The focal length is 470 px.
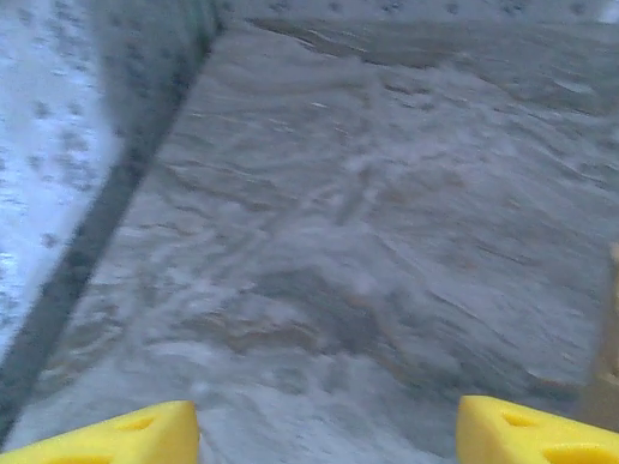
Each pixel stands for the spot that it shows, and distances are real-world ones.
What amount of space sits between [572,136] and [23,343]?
0.42 metres

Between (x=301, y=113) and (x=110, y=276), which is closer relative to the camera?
(x=110, y=276)

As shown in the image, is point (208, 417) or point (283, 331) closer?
point (208, 417)

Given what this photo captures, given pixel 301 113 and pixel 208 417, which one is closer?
pixel 208 417

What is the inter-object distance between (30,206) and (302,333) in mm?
197

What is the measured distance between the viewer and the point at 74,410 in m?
0.26

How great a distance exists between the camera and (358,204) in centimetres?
33.5

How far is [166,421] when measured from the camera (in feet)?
0.26

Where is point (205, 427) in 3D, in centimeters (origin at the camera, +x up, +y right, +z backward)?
(-10.4, -5.5, -24.8)

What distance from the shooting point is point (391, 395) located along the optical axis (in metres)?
0.25

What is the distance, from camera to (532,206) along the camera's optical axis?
0.32 meters

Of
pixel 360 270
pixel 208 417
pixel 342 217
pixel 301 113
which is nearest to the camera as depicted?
pixel 208 417

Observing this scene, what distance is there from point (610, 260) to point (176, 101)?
0.41m

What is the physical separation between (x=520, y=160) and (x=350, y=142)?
0.421 feet

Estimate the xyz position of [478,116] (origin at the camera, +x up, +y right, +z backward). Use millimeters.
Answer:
(93, 137, -382)

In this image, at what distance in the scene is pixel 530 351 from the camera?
10.11 inches

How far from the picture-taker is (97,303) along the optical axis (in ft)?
1.00

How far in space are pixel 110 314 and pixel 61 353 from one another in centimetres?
3.5

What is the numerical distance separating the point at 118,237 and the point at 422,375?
0.23 meters

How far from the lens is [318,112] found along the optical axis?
404 millimetres

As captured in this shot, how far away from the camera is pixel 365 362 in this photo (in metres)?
0.26

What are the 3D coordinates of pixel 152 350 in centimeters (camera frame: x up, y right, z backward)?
(-7.1, -9.3, -27.9)

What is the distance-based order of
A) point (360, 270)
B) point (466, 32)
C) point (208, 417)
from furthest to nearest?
point (466, 32), point (360, 270), point (208, 417)
